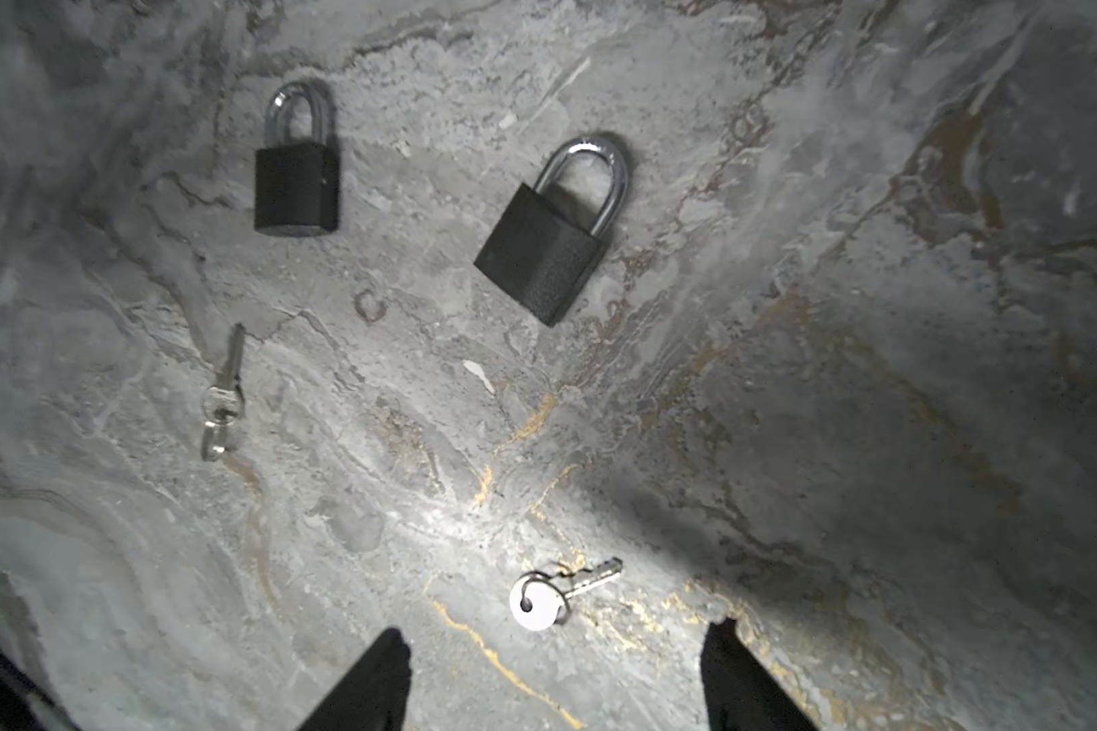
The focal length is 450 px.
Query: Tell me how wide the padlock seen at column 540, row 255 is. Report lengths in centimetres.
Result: 3.2
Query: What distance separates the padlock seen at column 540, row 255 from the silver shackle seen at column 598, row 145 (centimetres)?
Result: 3.4
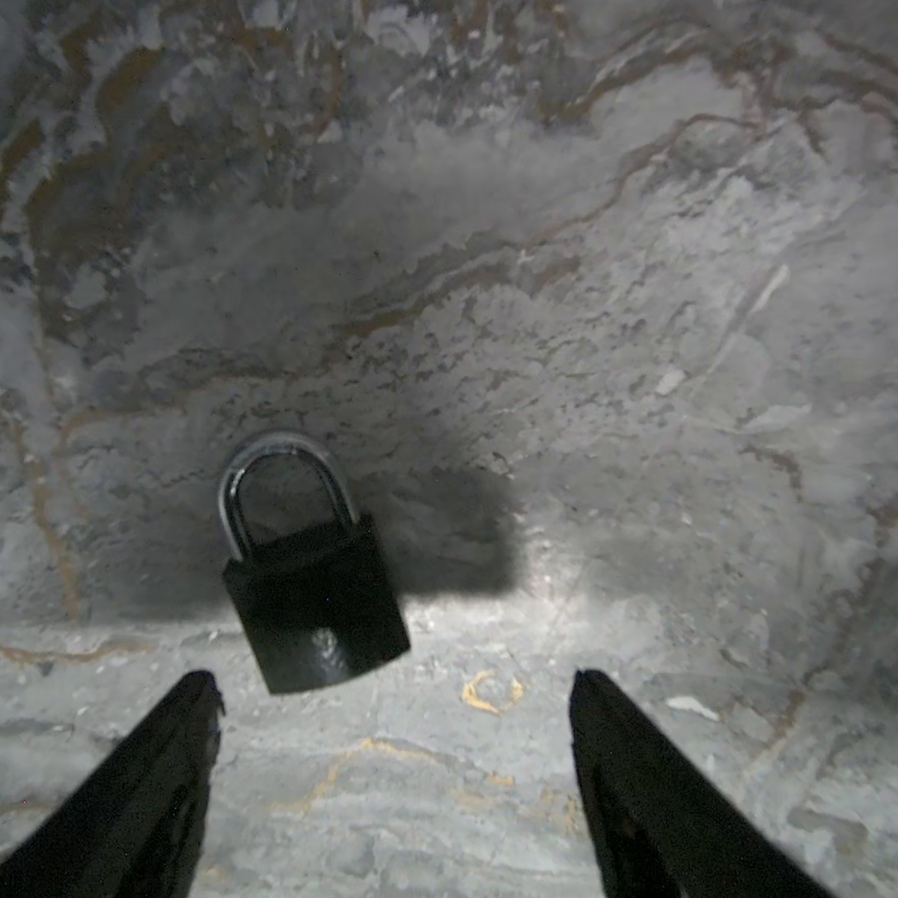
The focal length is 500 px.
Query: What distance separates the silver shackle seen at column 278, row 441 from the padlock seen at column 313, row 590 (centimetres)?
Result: 2.9
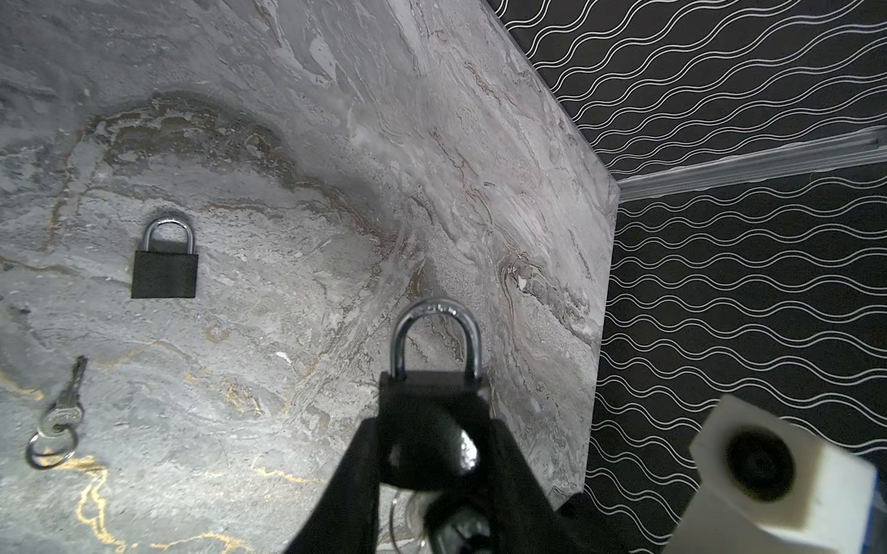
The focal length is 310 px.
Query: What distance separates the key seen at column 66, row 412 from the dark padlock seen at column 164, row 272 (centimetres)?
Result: 8.6
